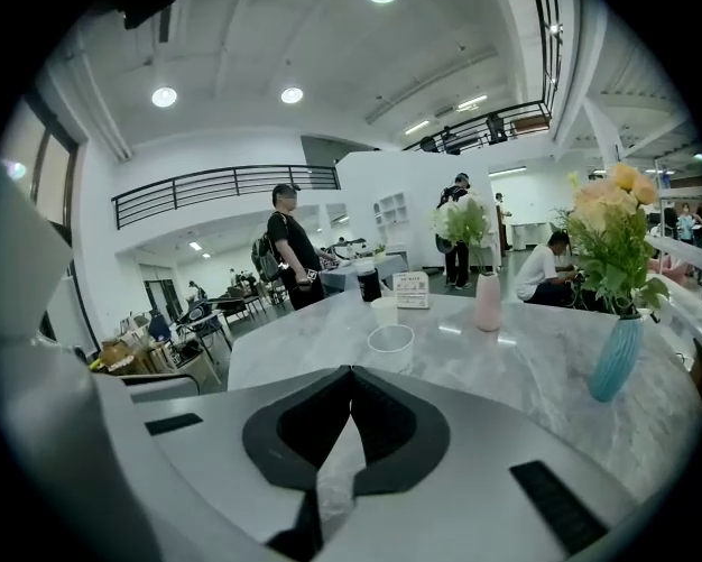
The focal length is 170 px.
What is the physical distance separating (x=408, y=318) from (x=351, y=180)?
4.88 m

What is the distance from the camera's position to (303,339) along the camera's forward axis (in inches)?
19.25

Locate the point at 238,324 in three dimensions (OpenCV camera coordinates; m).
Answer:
(-2.401, 0.921, 3.159)

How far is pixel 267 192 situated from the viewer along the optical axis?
3.71 m

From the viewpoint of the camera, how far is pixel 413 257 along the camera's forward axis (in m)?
3.70

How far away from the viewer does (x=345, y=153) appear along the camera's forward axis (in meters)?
5.08

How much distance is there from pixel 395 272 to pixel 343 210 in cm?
407.4

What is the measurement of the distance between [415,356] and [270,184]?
489.3cm

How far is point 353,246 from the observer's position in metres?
4.20

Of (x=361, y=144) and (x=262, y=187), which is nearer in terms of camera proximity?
(x=262, y=187)

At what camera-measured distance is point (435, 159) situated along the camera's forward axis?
2835 millimetres

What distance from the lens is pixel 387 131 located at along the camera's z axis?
16.624 feet

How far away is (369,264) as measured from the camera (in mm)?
657

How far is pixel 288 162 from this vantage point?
403.4cm

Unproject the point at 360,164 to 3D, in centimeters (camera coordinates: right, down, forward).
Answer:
(24.8, -310.6, 400.3)

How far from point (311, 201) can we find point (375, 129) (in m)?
3.90

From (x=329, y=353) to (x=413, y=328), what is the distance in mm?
223

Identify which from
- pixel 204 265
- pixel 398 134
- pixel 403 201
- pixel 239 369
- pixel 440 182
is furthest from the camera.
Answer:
pixel 398 134

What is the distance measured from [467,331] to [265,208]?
177.49 inches

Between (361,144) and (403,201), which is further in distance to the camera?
(361,144)

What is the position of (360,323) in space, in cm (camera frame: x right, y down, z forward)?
(2.9, 13.2, 51.2)

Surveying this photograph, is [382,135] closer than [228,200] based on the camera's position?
No

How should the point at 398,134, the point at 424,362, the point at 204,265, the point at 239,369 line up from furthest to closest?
the point at 398,134 → the point at 204,265 → the point at 239,369 → the point at 424,362
